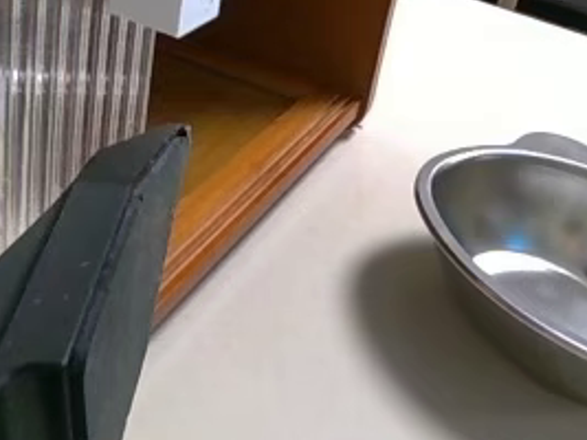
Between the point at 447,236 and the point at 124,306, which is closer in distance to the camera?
the point at 124,306

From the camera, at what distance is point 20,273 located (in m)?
0.079

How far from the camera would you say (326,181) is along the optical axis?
439mm

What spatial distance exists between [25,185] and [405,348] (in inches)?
7.22

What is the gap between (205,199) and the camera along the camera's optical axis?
37.0 centimetres

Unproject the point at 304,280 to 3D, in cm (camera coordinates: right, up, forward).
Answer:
(0.5, -2.5, 37.3)

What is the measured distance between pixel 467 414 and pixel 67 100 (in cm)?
19.0

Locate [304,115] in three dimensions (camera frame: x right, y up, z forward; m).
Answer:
(0.006, 0.054, 0.445)

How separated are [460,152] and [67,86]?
218 mm

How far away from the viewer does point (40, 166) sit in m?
0.214

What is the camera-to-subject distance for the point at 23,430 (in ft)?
0.242

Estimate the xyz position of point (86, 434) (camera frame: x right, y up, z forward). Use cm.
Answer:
(-1.7, -1.7, 7.6)

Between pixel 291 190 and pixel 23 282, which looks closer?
pixel 23 282

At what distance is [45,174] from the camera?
0.715ft

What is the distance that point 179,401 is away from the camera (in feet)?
1.017

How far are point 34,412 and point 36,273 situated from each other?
0.012 meters

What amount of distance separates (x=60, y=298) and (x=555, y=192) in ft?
1.164

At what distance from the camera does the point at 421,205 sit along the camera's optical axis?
353mm

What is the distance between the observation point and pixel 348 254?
392 millimetres
